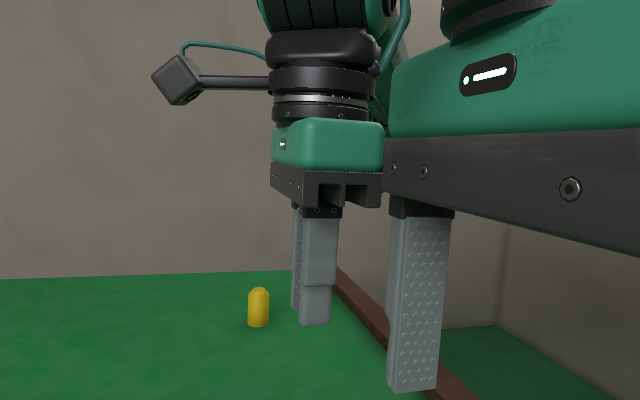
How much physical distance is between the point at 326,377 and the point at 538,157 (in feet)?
1.91

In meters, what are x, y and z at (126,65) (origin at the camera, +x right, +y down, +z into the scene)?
(-0.922, -0.641, 1.860)

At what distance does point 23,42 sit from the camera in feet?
5.70

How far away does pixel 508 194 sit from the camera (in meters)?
0.09

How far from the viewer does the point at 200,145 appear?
1998mm

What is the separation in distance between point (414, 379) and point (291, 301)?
134mm

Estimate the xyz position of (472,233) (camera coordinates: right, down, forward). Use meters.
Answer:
(0.987, 0.217, 2.525)

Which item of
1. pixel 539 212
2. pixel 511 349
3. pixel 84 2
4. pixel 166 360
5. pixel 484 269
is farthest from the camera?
pixel 484 269

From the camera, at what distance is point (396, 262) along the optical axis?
0.16 metres

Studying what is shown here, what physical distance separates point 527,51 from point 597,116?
0.071 feet

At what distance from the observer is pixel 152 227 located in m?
1.99

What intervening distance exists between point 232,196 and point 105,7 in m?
1.05

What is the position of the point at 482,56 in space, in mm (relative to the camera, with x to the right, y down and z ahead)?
(39, -34, 93)

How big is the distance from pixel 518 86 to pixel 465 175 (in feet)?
0.08

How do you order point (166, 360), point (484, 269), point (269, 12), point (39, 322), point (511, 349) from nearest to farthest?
point (269, 12) < point (166, 360) < point (39, 322) < point (511, 349) < point (484, 269)

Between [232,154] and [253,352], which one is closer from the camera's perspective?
[253,352]

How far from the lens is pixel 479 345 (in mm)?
2361

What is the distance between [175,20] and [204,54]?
19.8 centimetres

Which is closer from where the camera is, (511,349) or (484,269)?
(511,349)

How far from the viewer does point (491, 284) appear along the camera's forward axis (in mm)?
2620

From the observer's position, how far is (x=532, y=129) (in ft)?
0.27

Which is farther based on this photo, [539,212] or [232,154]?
[232,154]

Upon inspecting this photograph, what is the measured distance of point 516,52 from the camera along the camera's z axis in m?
0.08
